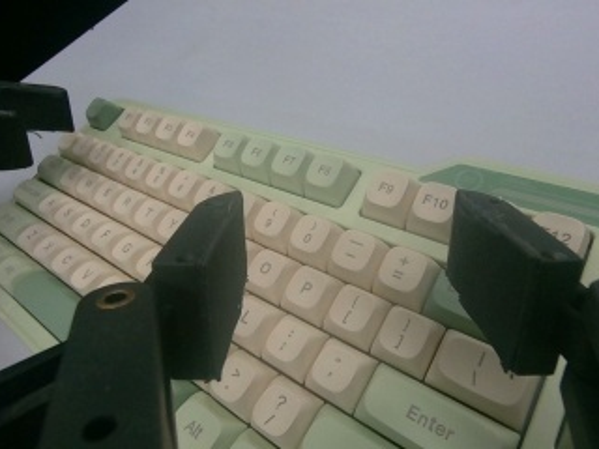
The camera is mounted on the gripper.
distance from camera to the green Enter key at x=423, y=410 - 0.11m
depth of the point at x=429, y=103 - 0.23m
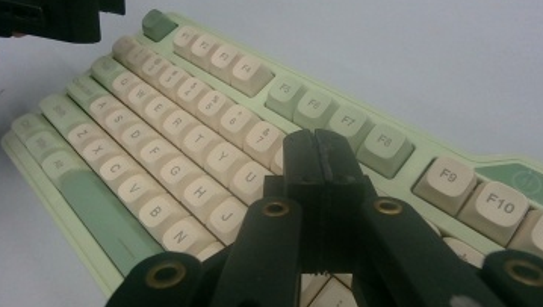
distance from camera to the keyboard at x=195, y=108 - 0.18m
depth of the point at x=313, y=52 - 0.24m
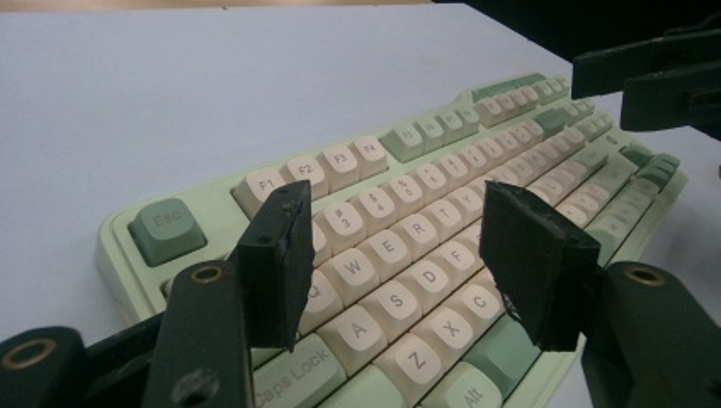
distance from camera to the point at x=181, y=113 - 0.22m
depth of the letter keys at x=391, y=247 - 0.15m
